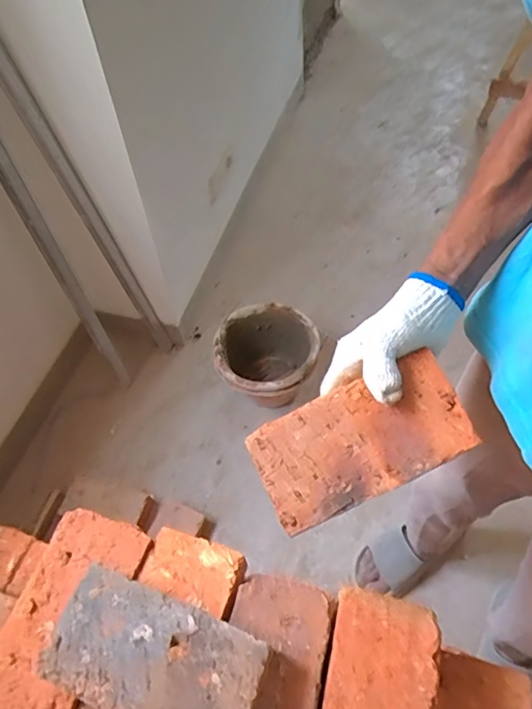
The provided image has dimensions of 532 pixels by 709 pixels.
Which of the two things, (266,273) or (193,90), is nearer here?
(193,90)

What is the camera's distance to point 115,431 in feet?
4.14

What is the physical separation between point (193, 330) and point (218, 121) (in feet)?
1.87

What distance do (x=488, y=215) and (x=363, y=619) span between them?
0.39 m

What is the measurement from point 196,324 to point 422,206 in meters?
0.84

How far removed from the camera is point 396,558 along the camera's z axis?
1.00 m

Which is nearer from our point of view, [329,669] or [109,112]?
[329,669]

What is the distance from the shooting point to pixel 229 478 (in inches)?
45.90

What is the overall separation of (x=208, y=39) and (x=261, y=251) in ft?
2.03

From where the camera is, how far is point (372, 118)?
6.431 feet

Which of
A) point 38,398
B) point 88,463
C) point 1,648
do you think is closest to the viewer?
point 1,648

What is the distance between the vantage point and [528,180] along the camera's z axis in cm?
43.9

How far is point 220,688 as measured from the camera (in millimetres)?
415

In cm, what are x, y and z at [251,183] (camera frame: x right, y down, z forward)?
(-4.6, -55.2, 162.8)

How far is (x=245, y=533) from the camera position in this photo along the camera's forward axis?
1100 millimetres

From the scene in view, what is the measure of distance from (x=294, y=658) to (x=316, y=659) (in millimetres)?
21

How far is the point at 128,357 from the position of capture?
4.788ft

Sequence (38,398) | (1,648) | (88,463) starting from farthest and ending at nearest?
(88,463), (38,398), (1,648)

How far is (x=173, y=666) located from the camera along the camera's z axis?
1.396 ft

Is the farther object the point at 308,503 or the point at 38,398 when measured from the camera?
the point at 38,398

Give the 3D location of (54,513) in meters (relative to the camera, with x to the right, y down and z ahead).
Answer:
(-0.458, 0.344, 1.093)

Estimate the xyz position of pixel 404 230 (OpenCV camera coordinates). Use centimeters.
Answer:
(43.2, -38.7, 157.7)

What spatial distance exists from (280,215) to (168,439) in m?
0.88
